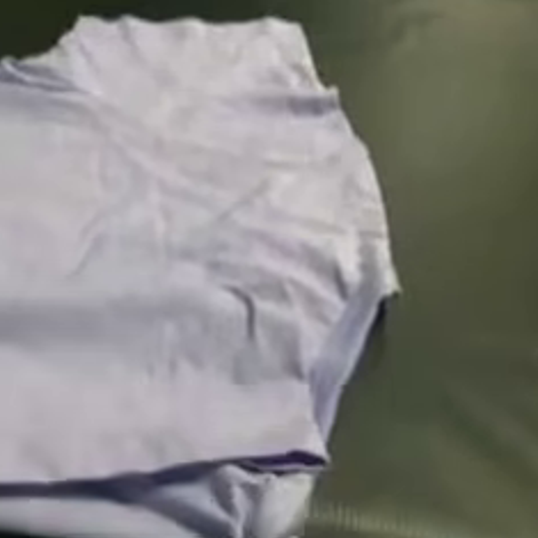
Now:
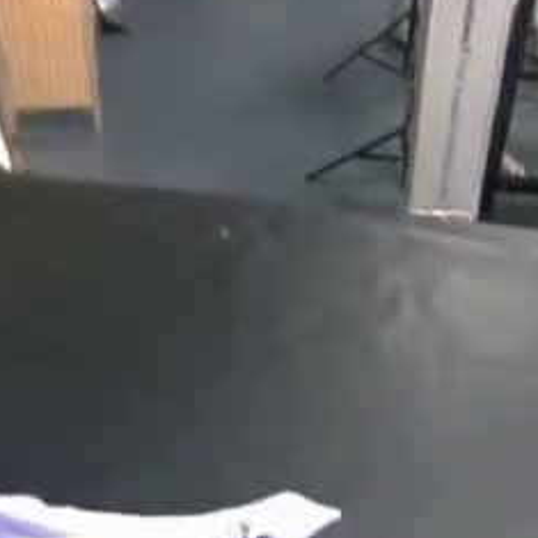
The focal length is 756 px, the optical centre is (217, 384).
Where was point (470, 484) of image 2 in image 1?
[471, 153]
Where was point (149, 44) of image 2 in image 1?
out of view
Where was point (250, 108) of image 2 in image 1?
out of view
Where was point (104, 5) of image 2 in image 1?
out of view
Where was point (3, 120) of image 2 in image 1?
out of view
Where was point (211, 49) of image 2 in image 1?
out of view
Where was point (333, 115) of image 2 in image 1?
out of view
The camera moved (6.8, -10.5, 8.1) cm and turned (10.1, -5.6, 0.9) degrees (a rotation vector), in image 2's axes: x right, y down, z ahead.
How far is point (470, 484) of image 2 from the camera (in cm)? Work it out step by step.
Same point in image 1: (471, 153)
Lens distortion: small
Corrected for the turn = (471, 153) rotated by (-10.1, 5.6, -0.9) degrees = (542, 282)
Shift in y = 282 − 484 = -202 px
Pixels from centre = 282 − 384 = -102 px
Depth = (focal length × move down − pixels from centre × move ahead) / shift = (756 × (-10.5) − (-102) × 8.1) / (-202) = (-7938 − (-826.2)) / (-202) = -7111.8 / (-202) = 35.2 cm
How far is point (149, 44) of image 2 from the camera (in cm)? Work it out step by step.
Same point in image 1: out of view, so can't triangulate
Estimated depth ≈ 361.1 cm
